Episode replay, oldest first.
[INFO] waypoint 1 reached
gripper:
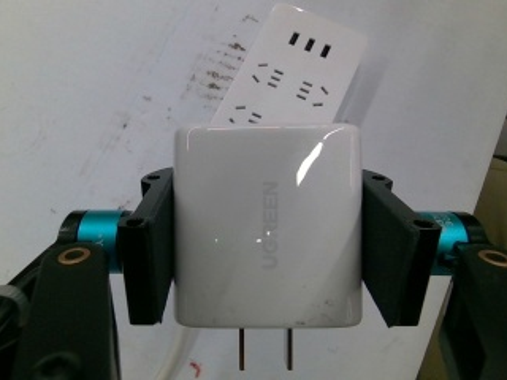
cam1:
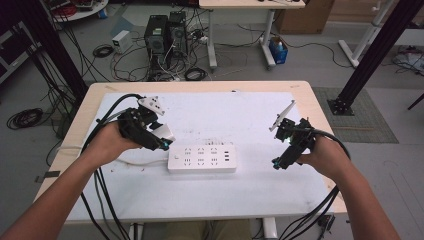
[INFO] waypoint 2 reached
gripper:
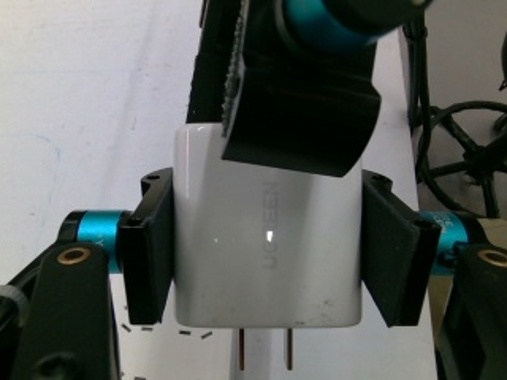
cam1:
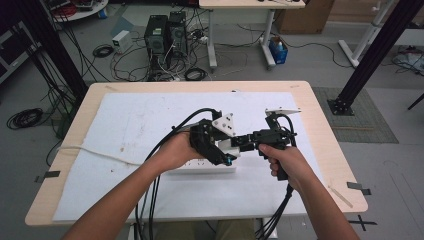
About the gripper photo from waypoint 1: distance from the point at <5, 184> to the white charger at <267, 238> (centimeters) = 29.2
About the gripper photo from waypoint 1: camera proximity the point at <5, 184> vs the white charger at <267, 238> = white charger at <267, 238>
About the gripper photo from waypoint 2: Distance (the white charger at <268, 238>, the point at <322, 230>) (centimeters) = 1.3
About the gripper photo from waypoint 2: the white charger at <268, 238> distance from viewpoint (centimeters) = 8.0
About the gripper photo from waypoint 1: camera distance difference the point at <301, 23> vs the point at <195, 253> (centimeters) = 20.2
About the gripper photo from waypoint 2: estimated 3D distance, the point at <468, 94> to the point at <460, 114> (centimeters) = 6.8
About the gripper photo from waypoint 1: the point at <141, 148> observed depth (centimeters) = 29.3
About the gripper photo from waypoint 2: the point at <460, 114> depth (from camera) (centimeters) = 101.5
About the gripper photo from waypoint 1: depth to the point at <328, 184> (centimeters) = 9.0
